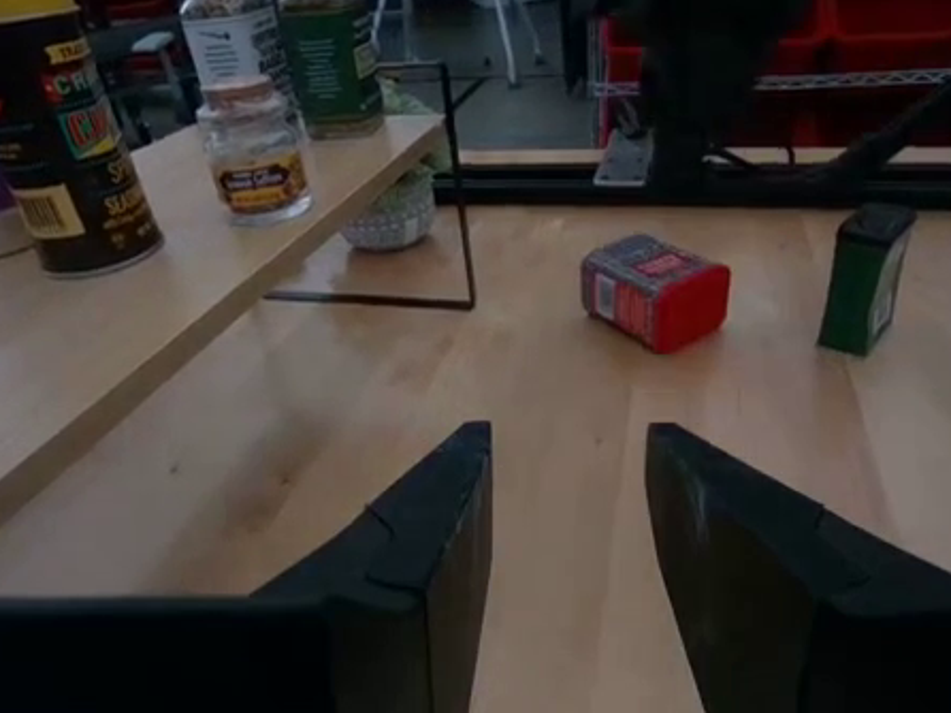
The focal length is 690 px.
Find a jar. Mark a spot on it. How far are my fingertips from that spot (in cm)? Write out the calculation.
Where the fingertips would meet: at (573, 455), depth ≈ 11.0 cm
Jar: at (323, 7), depth ≈ 39.4 cm
Ahead = object depth − fingertip depth = 39.4 − 11.0 = 28.4 cm
Right of the fingertips ≈ -11.7 cm
Down from the fingertips ≈ -20.7 cm
Total distance = √(ahead² + right² + down²) = √(28.4² + (-11.7)² + (-20.7)²) = 37.0 cm
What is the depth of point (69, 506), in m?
0.382
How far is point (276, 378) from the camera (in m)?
0.476
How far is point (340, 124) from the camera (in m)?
0.425
